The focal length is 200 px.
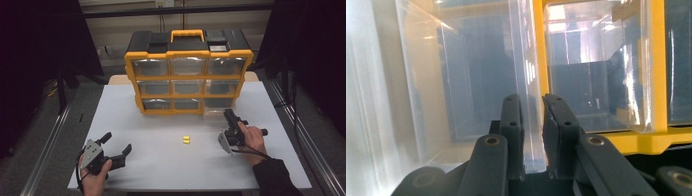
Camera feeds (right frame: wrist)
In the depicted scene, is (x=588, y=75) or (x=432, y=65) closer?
(x=432, y=65)

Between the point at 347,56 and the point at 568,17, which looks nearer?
the point at 347,56

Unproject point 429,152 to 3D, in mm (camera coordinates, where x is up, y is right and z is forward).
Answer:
(-47, -77, 167)

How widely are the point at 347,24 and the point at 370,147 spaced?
6.0cm

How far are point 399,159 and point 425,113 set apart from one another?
0.043m

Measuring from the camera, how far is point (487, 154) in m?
0.063

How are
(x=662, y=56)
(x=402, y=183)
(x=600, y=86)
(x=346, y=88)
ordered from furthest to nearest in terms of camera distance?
(x=600, y=86) > (x=662, y=56) > (x=346, y=88) > (x=402, y=183)

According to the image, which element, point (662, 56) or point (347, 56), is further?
point (662, 56)

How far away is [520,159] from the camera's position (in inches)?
3.07

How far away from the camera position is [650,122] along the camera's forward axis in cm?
16.3

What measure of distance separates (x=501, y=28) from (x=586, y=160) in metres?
0.135

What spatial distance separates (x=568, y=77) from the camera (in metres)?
0.201

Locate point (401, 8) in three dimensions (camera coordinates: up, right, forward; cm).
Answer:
(6.7, -8.8, 14.3)

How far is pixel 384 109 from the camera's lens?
116 millimetres

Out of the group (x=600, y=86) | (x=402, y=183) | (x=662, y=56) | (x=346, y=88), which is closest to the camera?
(x=402, y=183)

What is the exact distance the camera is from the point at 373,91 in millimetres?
105

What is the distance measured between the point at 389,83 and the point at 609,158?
5.31 inches

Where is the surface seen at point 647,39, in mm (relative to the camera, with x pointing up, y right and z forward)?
(47, 104, 159)

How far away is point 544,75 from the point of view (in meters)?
0.157

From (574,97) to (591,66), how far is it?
3.5cm

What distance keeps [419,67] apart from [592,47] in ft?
0.533

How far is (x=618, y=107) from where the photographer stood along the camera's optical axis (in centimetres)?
19.2

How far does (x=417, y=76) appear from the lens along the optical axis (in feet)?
0.517
